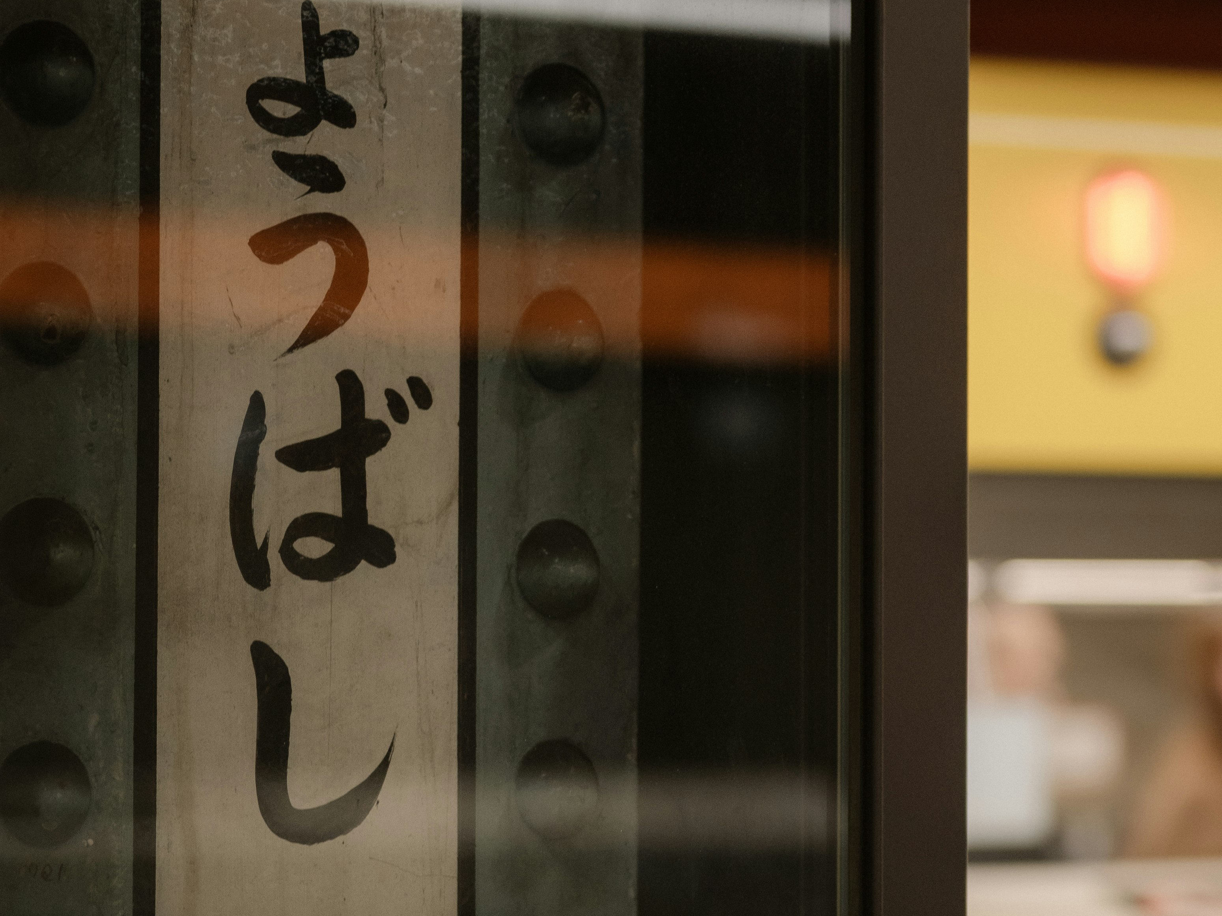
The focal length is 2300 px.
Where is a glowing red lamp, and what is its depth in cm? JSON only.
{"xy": [1125, 229], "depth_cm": 232.2}
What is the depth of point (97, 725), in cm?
116.9
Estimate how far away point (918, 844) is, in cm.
116.6
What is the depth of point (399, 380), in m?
1.19
